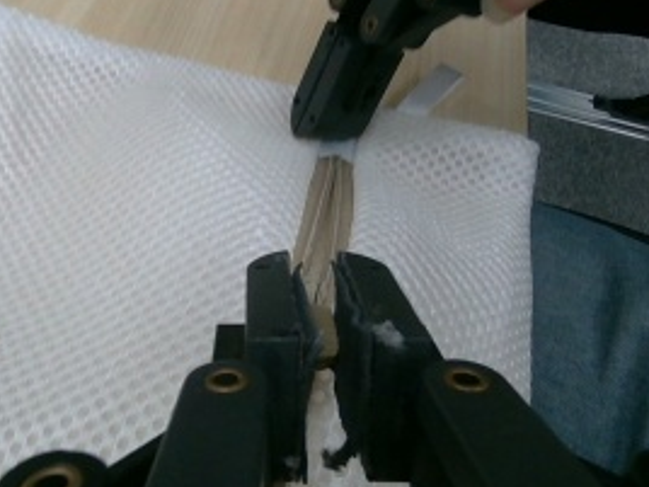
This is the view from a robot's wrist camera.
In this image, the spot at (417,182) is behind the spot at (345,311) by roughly 9.4 cm.
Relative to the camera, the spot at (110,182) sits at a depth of 17.4 cm.
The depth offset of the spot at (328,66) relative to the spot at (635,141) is -101.9 cm.
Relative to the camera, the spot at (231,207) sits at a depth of 17.4 cm.
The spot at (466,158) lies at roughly 18.6 cm from the camera.
